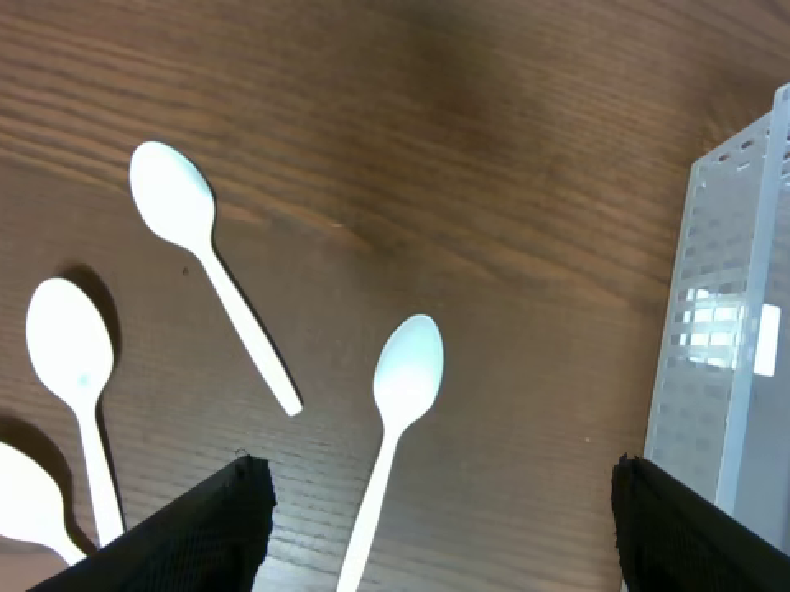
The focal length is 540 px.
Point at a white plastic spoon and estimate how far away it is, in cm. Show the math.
Pixel: (167, 183)
Edge pixels: (146, 143), (262, 376)
Apparent size = sqrt((262 - 146)^2 + (376 - 143)^2) = 260 px
Physical size: about 14.3 cm
Depth = focal length * physical size / apparent size = 540 * 14.3 / 260 = 29.7 cm
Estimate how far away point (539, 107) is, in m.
0.332
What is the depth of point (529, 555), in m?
0.310
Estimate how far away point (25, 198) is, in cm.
28.0
